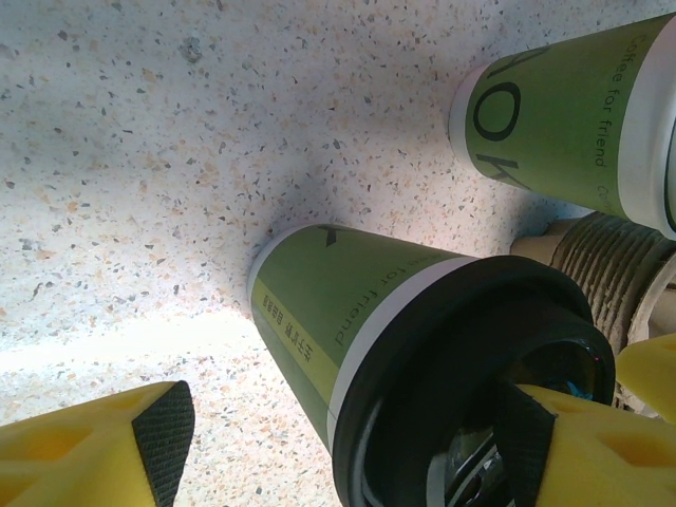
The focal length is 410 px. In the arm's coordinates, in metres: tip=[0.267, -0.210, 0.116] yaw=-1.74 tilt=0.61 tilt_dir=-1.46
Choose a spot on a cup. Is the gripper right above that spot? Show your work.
Cup: at (349, 306)
Where the gripper would land: (343, 403)
Offset right in the image: about 0.014 m
Offset up in the image: about 0.013 m
Image right, in the arm's axes = (cos(yaw), sin(yaw)) = (cos(-1.74), sin(-1.74)) = (-0.168, -0.986)
Image up, in the arm's axes = (-sin(yaw), cos(yaw)) = (0.986, -0.168)
Move = offset right * image right + offset up * image up = 0.014 * (-0.168, -0.986) + 0.013 * (0.986, -0.168) = (0.010, -0.016) m
Goal = tip + move = (0.267, -0.210) + (0.010, -0.016) = (0.277, -0.226) m
Length of the move = sqrt(0.010^2 + (-0.016)^2) = 0.019 m
Lined up (within 0.02 m)? 0.019 < 0.02, so yes
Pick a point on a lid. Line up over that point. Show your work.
Lid: at (465, 359)
Where the gripper would land: (343, 403)
Offset right in the image: about 0.021 m
Offset up in the image: about 0.012 m
Image right, in the arm's axes = (cos(yaw), sin(yaw)) = (cos(-1.74), sin(-1.74)) = (-0.168, -0.986)
Image up, in the arm's axes = (-sin(yaw), cos(yaw)) = (0.986, -0.168)
Move = offset right * image right + offset up * image up = 0.021 * (-0.168, -0.986) + 0.012 * (0.986, -0.168) = (0.008, -0.023) m
Goal = tip + move = (0.267, -0.210) + (0.008, -0.023) = (0.275, -0.233) m
Length of the move = sqrt(0.008^2 + (-0.023)^2) = 0.024 m
Lined up before moving (within 0.02 m)? 0.024 >= 0.02, so no
